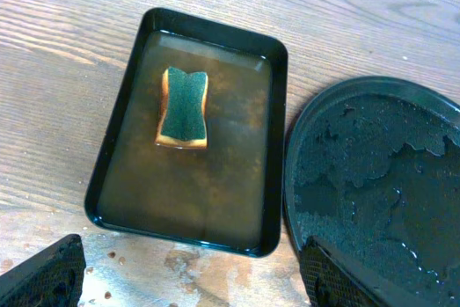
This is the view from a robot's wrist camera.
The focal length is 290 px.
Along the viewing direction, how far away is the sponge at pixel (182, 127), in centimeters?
Maybe 30.4 centimeters.
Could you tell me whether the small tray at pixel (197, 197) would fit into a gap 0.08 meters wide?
nope
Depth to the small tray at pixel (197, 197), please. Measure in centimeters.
The small tray at pixel (197, 197) sits about 30.9 centimeters away.
